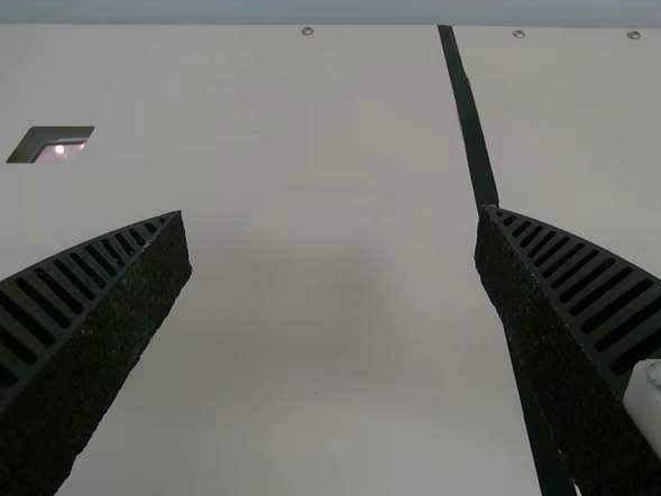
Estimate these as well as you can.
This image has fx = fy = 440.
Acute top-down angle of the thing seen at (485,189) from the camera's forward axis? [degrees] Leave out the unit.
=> 6
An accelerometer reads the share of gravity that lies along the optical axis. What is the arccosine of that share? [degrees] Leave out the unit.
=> 35
